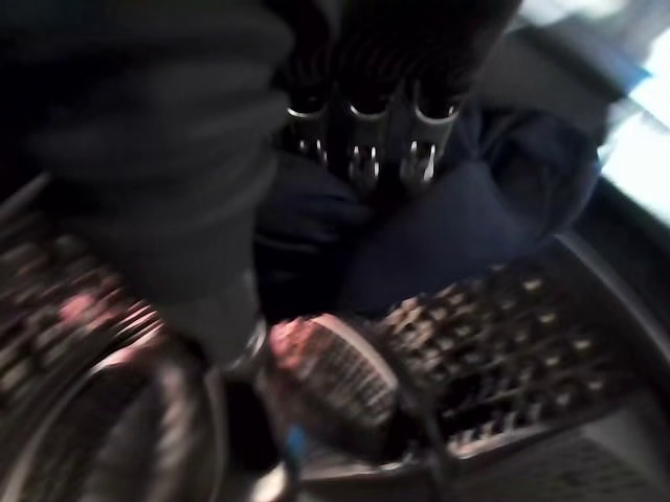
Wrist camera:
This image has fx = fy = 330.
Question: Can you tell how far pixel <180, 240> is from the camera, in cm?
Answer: around 6.9 cm

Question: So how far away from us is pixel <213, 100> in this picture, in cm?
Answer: around 5.1 cm

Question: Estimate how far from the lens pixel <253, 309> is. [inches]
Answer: around 4.1 in

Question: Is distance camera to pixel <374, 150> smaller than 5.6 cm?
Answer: no

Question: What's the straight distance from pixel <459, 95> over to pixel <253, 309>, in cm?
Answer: around 8.3 cm

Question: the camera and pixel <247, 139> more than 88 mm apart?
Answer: no

